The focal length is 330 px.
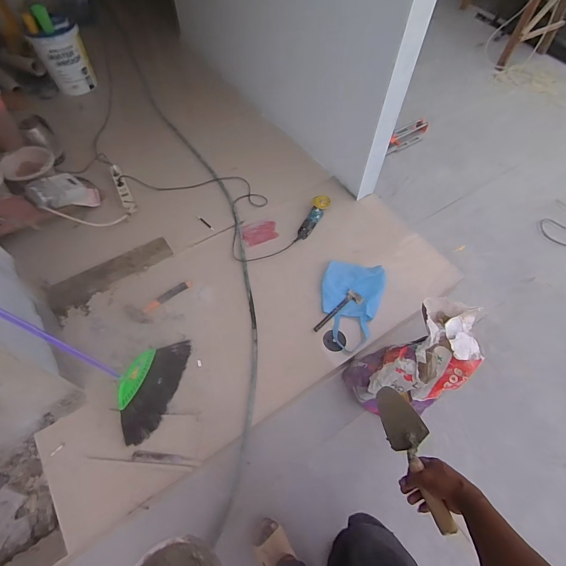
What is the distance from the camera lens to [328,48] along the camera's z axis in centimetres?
173.4

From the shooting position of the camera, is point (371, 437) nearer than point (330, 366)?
Yes

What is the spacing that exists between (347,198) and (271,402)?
1122 millimetres

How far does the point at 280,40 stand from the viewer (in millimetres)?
1876

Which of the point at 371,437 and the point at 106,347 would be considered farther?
the point at 106,347

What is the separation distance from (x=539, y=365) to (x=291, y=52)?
2.030m

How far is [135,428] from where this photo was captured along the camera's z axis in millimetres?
1169

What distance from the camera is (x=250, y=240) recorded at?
5.317 ft

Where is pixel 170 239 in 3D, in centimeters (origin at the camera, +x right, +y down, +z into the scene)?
(-55.1, -21.1, 163.4)

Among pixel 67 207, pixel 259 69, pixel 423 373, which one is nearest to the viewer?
pixel 423 373

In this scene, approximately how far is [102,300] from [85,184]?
0.628 meters

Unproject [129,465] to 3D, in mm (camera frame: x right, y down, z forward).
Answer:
(-531, 632, 1157)

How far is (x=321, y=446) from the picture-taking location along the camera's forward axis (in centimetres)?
122.0

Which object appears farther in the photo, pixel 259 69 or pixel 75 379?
pixel 259 69

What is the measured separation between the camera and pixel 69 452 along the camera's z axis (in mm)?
1171

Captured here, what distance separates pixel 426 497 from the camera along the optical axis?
24.44 inches

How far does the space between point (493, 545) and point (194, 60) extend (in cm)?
289.6

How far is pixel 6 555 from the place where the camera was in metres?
1.136

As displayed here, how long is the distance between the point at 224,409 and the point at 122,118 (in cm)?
186.5

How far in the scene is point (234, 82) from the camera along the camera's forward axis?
2.266m

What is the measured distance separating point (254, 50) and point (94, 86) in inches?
45.03

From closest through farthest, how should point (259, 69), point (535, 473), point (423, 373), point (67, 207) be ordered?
point (423, 373) → point (535, 473) → point (67, 207) → point (259, 69)

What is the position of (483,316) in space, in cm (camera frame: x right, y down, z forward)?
(100.2, 16.6, 167.1)
